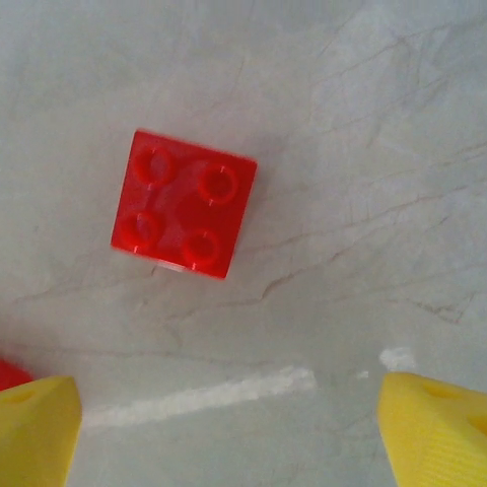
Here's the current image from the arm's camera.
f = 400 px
[request] What's the left/right, up/down, in/out move that gets the jaws onto the lone red brick (centimeters)? Return JSON. Positive means left and down and forward.
[reply] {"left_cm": 1.1, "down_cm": -3.8, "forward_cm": 2.5}
